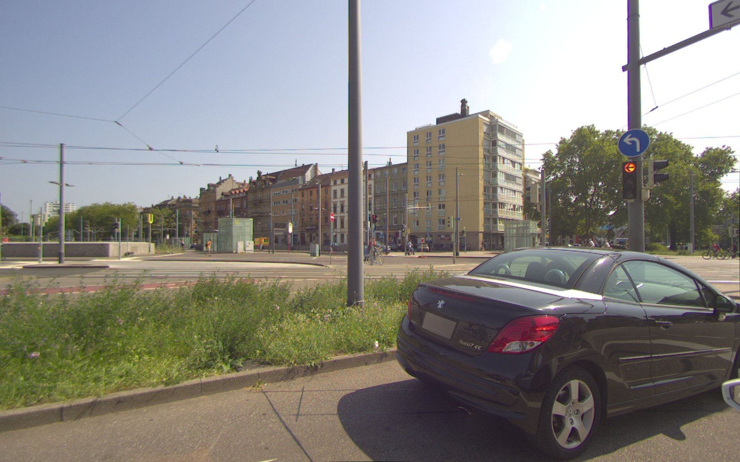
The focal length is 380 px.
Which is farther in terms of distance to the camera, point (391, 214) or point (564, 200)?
point (391, 214)

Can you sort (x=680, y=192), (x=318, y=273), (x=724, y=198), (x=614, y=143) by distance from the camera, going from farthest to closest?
(x=724, y=198)
(x=680, y=192)
(x=318, y=273)
(x=614, y=143)

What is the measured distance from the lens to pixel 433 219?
235 feet

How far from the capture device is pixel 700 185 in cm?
5959

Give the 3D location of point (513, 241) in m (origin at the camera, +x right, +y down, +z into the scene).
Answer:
(18.42, 0.91, 49.62)

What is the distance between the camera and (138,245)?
135 feet

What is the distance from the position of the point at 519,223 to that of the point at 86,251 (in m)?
48.0

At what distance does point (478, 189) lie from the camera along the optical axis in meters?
66.1

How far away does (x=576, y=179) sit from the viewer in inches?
2367

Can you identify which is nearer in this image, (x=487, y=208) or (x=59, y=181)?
(x=59, y=181)

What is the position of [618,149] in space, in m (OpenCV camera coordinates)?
(5.56, -1.82, 8.60)

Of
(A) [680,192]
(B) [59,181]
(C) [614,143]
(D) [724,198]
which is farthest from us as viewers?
(D) [724,198]

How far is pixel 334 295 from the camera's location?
25.0 feet

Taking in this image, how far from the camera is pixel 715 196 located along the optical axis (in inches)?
2382

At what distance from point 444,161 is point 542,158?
17.3 m

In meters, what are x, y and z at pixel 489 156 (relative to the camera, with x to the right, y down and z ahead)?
(21.17, -13.49, 69.07)

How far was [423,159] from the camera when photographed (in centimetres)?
7345

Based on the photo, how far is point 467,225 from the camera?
66704 mm

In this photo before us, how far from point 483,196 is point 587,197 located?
16.3m

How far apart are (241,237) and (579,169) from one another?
5224 cm

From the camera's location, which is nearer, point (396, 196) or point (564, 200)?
point (564, 200)

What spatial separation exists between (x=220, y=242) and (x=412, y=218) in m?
38.8

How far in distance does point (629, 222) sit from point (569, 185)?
12.6 meters
